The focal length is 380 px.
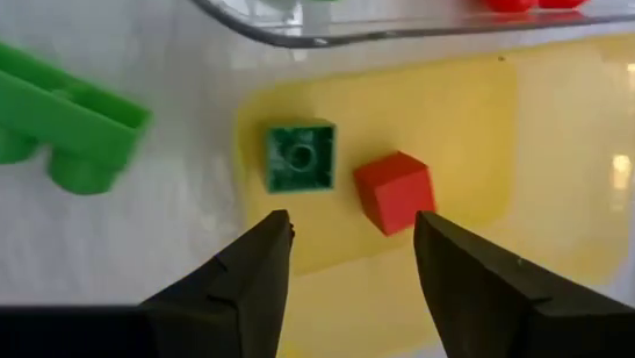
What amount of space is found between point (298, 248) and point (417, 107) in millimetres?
107

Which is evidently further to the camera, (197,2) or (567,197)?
(567,197)

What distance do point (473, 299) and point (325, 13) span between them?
6.19 inches

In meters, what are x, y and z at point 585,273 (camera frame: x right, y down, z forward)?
(0.216, 0.076, 0.305)

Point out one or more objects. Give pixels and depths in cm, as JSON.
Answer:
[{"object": "red cube", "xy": [394, 190], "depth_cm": 19.6}, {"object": "green block", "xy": [298, 157], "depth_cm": 19.1}, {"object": "yellow tray", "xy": [463, 112], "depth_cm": 22.8}]

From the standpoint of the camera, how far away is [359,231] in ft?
0.754

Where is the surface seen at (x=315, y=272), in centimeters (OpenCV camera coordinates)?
(-0.1, 5.6, 22.9)

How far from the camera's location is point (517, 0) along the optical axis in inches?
7.24

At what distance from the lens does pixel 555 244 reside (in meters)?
0.284

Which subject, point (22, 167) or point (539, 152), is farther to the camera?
point (539, 152)

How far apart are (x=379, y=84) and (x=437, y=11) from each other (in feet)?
0.167

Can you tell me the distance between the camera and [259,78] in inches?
7.35

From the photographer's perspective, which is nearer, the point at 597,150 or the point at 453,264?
the point at 453,264

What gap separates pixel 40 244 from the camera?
179 millimetres

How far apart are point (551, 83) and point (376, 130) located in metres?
0.125

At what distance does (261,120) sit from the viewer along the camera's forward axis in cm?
19.3

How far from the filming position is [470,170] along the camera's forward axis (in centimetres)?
24.2

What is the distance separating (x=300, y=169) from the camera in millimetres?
192
